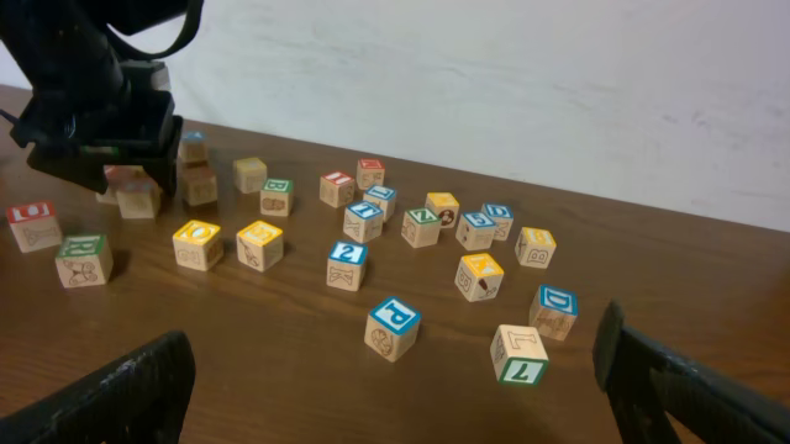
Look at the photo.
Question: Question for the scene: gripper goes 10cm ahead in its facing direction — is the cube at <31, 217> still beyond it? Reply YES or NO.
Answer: YES

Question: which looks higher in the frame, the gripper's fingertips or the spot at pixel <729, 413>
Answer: The gripper's fingertips

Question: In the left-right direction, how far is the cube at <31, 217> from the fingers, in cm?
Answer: Left 30.3cm

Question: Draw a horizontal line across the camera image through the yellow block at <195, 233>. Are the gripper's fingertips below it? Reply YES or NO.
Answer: YES

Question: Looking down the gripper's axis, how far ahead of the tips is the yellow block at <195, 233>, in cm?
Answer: 23.7cm

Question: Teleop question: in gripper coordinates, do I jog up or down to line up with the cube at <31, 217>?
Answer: Down

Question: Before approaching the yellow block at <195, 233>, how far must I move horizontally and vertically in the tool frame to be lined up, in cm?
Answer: Left 17.2cm and down 8.3cm

